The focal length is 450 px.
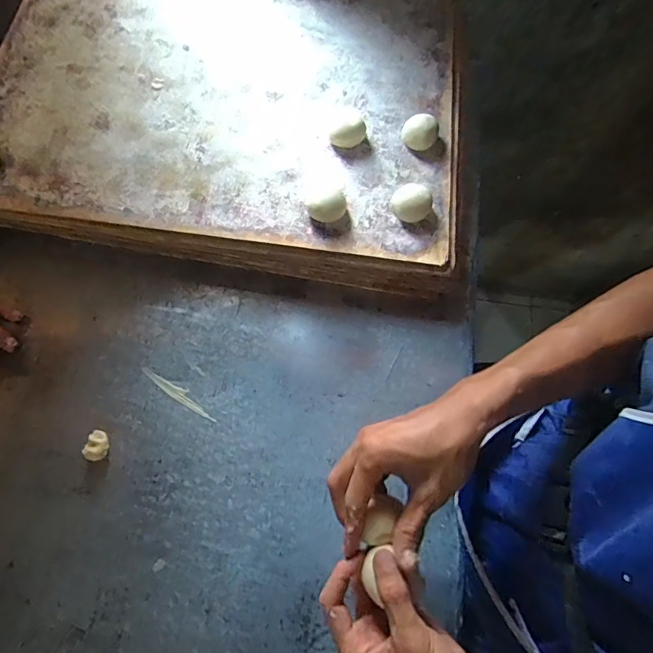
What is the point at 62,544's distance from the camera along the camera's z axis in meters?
0.45

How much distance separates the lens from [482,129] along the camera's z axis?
0.92 metres

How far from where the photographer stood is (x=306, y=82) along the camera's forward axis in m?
0.56

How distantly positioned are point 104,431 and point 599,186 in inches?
43.61

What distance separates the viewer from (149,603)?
1.448ft

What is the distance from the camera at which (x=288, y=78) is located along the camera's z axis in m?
0.56

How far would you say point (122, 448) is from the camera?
47.5 cm

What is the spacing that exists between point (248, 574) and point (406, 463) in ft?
0.72

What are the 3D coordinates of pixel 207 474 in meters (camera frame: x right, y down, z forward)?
(-0.124, 0.152, 0.473)

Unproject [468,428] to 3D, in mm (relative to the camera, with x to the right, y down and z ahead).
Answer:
(104, 74, 353)

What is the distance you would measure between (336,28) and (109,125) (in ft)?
1.09

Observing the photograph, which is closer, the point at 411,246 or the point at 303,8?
the point at 411,246

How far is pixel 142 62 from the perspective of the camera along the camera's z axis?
55.4 centimetres

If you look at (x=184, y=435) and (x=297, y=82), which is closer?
(x=184, y=435)

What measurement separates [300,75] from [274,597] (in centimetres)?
59.6

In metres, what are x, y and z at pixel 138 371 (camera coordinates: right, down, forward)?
(-0.213, 0.049, 0.498)

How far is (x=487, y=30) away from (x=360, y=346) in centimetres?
56.7

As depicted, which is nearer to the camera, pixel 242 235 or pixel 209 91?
pixel 242 235

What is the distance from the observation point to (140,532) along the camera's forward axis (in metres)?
0.45

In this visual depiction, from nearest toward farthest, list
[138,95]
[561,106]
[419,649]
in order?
[419,649]
[138,95]
[561,106]

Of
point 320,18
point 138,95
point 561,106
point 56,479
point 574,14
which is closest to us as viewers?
point 56,479

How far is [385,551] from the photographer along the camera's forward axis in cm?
35.9

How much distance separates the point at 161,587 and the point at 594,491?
0.39m
